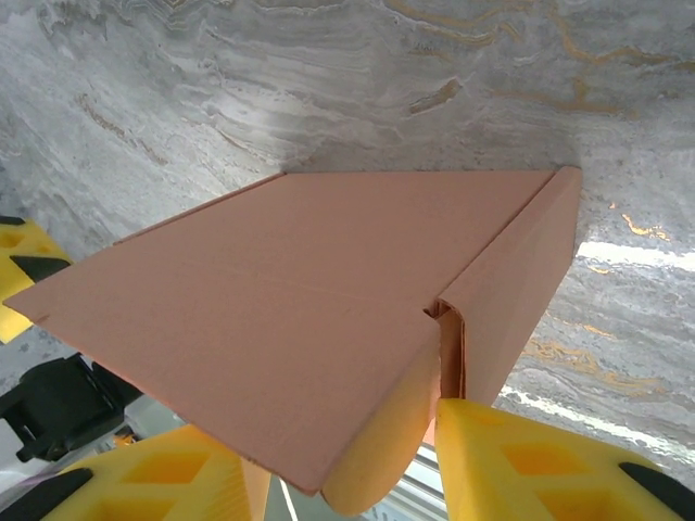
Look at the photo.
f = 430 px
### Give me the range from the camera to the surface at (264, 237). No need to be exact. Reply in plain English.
The camera sees the surface at (264, 237) at a depth of 6in.

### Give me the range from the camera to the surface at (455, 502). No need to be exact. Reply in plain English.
The camera sees the surface at (455, 502) at a depth of 3in.

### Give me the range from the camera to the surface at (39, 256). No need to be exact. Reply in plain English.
The camera sees the surface at (39, 256) at a depth of 7in.

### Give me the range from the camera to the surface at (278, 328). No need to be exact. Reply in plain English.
The camera sees the surface at (278, 328) at a depth of 4in.

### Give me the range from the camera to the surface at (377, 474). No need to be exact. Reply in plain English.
The camera sees the surface at (377, 474) at a depth of 3in.

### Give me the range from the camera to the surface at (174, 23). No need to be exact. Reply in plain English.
The camera sees the surface at (174, 23) at a depth of 9in.

